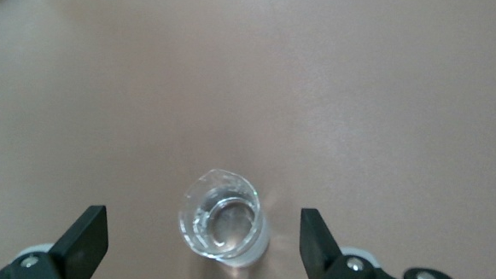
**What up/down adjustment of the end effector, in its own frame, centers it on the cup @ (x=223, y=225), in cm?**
Down by 4.4 cm.

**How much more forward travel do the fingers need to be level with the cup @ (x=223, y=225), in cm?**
About 7.1 cm.

